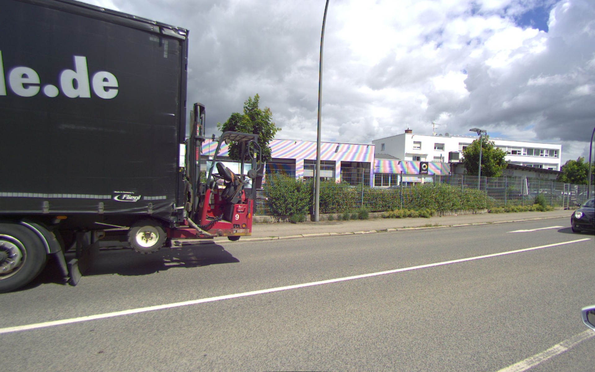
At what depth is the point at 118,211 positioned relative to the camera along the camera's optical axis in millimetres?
4680

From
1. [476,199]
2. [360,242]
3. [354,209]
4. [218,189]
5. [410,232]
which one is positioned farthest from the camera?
[476,199]

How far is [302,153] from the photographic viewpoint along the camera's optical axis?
37627 mm

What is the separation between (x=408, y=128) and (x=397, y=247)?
2384 inches

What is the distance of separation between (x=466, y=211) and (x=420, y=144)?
42213mm

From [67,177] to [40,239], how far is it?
90 centimetres

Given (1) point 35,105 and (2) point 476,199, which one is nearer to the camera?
(1) point 35,105

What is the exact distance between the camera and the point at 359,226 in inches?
434

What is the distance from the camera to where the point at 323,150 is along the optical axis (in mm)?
38295

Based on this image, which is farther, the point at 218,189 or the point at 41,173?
the point at 218,189

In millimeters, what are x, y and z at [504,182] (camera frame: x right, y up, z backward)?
(13537, 374, -20207)

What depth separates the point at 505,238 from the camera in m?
9.46

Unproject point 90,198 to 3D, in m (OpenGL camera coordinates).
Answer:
(-3.07, -0.14, -4.47)

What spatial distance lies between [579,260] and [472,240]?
2.63 m

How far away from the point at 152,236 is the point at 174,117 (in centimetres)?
189

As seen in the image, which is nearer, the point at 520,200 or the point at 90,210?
the point at 90,210

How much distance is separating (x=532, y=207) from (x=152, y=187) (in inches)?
1002

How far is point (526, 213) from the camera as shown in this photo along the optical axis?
18.2 meters

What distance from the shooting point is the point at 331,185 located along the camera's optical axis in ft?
41.8

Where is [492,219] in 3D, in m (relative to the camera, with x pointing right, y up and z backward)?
(9.43, -1.46, -14.95)

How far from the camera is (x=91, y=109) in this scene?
14.5ft

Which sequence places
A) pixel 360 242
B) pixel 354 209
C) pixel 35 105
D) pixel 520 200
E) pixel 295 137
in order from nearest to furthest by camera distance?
pixel 35 105 < pixel 360 242 < pixel 354 209 < pixel 520 200 < pixel 295 137

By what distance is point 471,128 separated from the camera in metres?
19.7
